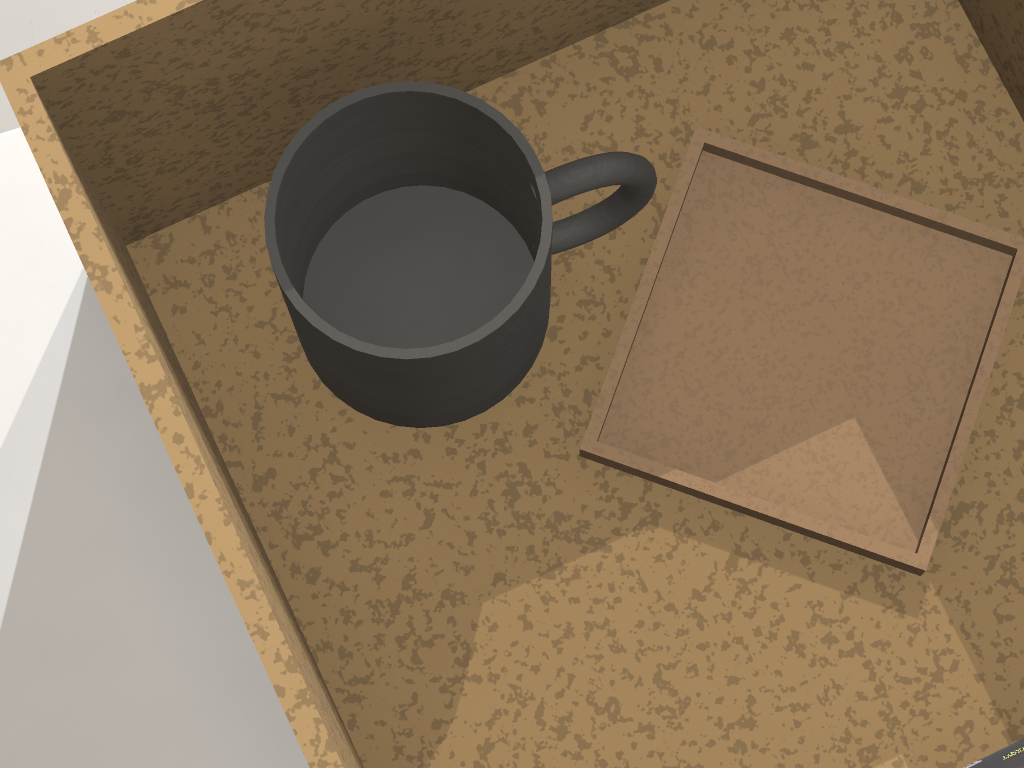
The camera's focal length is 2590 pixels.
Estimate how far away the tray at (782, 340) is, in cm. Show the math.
Real span ≈ 11.5 cm
Edges: (637, 289), (978, 409)
Span in the image = sqrt((978 - 637)^2 + (409 - 289)^2) = 361 px
Distance = focal length * real span / span in the image = 2590 * 11.5 / 361 = 82.5 cm
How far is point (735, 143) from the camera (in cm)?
84.1
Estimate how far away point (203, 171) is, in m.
0.814
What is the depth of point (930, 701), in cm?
81.4
